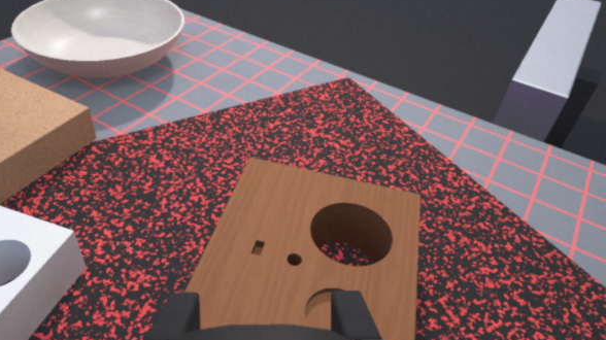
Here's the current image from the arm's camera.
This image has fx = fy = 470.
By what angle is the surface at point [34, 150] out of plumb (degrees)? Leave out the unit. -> 0
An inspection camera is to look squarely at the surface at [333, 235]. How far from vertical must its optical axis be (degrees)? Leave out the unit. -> 90
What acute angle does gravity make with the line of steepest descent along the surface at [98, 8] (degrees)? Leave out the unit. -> 38
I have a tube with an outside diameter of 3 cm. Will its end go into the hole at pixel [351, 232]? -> Yes.
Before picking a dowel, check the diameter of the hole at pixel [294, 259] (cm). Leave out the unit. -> 1
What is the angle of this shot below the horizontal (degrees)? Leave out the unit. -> 42
